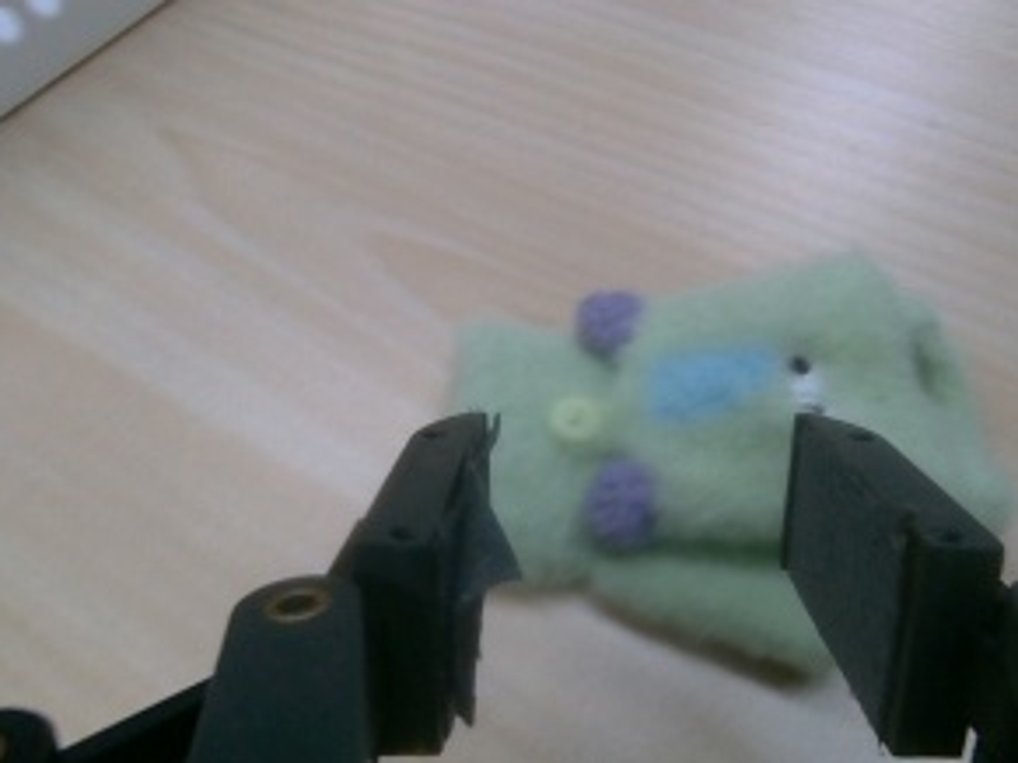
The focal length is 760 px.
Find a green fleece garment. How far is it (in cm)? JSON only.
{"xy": [645, 400], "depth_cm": 15.2}
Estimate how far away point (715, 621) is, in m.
0.143
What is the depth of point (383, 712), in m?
0.073
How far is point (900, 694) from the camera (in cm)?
7.2
